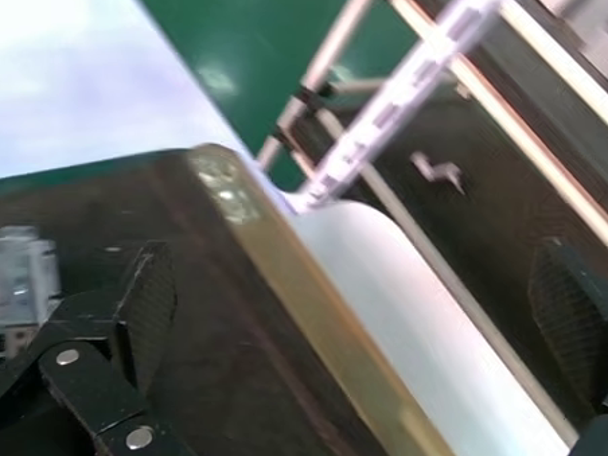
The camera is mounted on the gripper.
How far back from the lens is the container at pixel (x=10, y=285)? 27.7 centimetres
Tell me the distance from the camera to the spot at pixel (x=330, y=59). 116.9 centimetres
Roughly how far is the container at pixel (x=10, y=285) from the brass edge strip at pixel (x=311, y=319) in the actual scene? 16.2 centimetres
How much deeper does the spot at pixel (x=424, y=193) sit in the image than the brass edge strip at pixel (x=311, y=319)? 88.7 centimetres
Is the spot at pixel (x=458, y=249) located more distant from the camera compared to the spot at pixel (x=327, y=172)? yes
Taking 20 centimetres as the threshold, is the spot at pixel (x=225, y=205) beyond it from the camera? yes
